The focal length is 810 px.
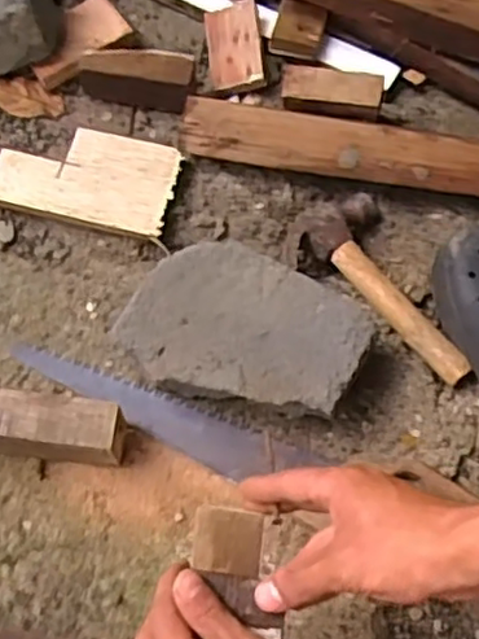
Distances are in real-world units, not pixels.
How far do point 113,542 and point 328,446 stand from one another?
0.199 meters

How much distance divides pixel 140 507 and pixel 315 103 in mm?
412

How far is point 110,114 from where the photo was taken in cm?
83.9

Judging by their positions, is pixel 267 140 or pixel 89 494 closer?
pixel 89 494

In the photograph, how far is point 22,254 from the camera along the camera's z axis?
793 millimetres

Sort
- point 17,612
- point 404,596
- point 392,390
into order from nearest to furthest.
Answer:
point 404,596 → point 17,612 → point 392,390

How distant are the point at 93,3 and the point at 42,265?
29.7cm

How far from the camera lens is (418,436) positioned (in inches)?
27.95

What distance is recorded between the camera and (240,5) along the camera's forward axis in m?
0.841

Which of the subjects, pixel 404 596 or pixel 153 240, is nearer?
pixel 404 596

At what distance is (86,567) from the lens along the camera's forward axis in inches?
26.20

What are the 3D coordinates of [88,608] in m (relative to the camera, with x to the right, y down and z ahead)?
(-0.121, 0.232, 0.652)

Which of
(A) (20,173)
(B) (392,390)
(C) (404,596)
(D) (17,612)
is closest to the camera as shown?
(C) (404,596)

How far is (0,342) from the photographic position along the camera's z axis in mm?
745

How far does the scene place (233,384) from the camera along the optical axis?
65.5 centimetres

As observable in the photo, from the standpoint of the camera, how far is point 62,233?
0.805 metres

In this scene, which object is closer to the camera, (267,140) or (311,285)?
(311,285)

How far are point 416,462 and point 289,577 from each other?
0.258 metres

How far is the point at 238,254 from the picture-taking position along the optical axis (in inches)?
27.56

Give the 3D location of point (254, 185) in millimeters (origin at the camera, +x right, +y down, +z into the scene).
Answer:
(15, -135, 820)

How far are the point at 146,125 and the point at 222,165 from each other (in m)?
0.092

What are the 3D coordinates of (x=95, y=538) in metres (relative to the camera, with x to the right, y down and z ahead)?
(-0.120, 0.182, 0.676)

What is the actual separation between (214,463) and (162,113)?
368mm
